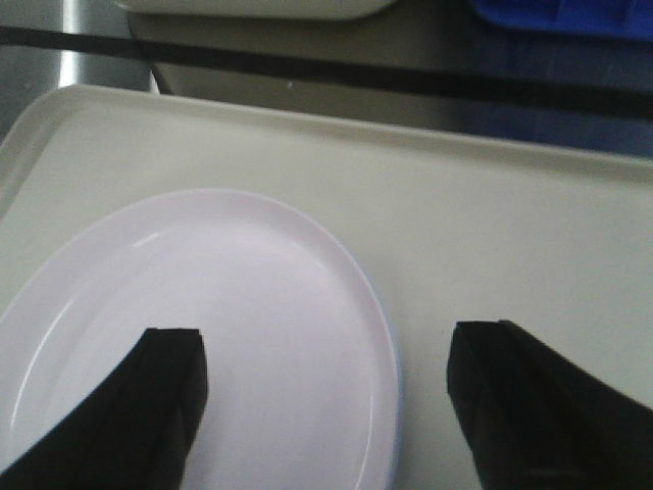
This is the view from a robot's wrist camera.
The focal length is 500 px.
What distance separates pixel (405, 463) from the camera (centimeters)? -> 18.8
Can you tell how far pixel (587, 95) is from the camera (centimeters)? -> 23.8
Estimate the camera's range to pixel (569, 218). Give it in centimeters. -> 21.3
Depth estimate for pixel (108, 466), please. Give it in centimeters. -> 7.0
